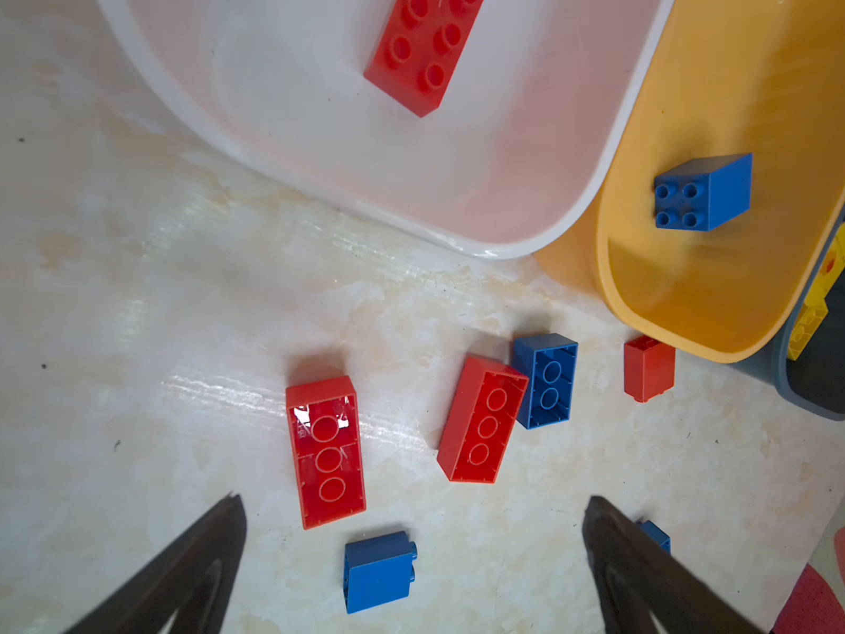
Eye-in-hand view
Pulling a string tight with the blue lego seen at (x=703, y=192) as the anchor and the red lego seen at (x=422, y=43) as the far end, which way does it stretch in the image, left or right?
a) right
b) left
b
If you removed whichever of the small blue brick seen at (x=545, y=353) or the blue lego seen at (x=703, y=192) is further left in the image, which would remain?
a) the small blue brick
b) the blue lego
b
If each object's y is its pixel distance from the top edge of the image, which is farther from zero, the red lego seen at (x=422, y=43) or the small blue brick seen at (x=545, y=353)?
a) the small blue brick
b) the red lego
a
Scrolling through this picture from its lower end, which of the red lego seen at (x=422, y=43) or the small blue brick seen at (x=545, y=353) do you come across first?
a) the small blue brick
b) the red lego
a
